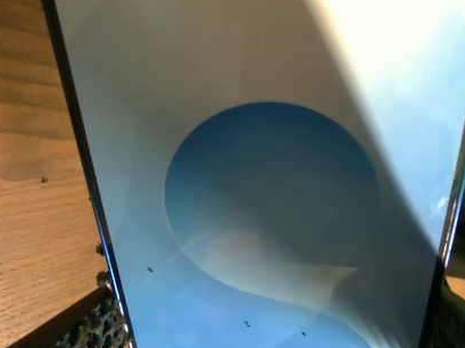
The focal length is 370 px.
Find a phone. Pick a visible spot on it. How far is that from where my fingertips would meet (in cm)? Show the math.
Where the fingertips would meet: pixel (274, 306), depth ≈ 9.5 cm
Phone: pixel (273, 89), depth ≈ 6.6 cm
Ahead = object depth - fingertip depth = 6.6 - 9.5 = -2.9 cm
Right of the fingertips ≈ 0.0 cm
Down from the fingertips ≈ -4.9 cm
Distance = √(ahead² + right² + down²) = √((-2.9)² + 0.0² + (-4.9)²) = 5.7 cm
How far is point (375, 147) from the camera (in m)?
0.07
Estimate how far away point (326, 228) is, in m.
0.08
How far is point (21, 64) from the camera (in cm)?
16.9
